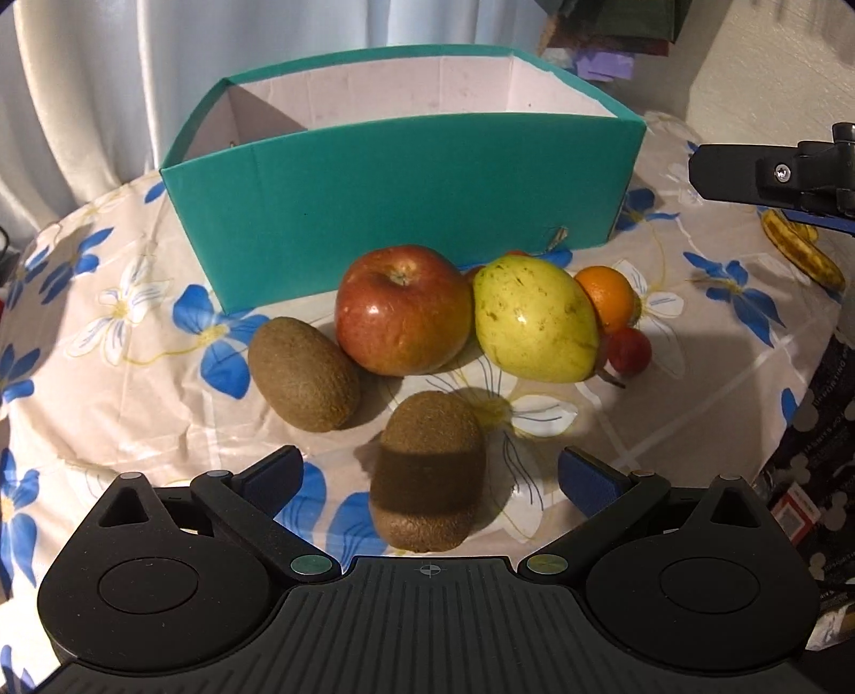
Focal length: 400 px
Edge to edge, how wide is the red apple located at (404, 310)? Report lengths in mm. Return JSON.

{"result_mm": 65}

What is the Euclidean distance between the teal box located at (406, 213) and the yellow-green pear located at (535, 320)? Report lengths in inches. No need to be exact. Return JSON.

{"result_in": 4}

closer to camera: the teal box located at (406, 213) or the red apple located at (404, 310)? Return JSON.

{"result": "red apple"}

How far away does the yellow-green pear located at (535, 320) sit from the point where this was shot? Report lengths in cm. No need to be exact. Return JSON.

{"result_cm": 17}

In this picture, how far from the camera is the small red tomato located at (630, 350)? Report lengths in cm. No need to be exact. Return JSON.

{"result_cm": 20}

